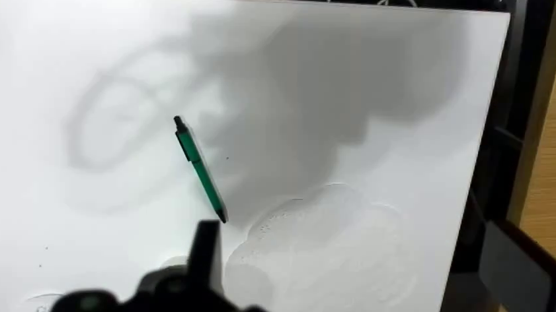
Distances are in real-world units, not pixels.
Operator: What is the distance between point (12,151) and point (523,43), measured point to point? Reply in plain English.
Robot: From point (12,151) to point (523,43) it is 53.3 inches.
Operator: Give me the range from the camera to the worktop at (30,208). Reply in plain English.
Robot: The picture puts the worktop at (30,208) at a depth of 21.1 inches.
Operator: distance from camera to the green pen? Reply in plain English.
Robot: The distance from the camera to the green pen is 21.5 inches.
